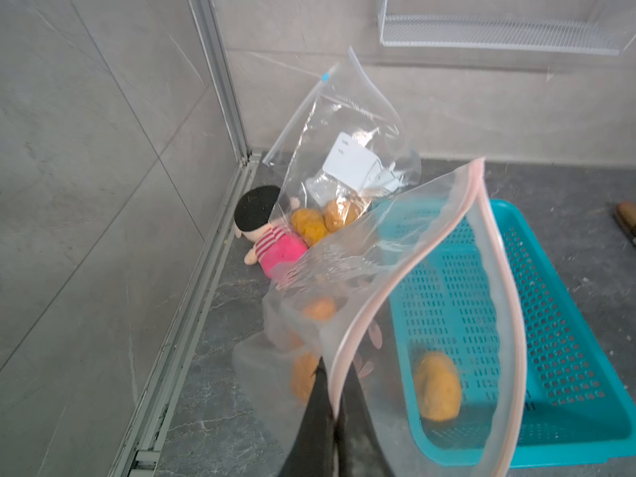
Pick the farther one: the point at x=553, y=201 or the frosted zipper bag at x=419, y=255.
The point at x=553, y=201.

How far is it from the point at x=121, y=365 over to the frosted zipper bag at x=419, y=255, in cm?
49.8cm.

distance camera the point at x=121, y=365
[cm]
41.8cm.

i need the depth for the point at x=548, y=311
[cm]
38.3cm.

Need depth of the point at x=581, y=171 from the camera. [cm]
66.4cm.

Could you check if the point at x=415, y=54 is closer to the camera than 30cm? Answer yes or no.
No.

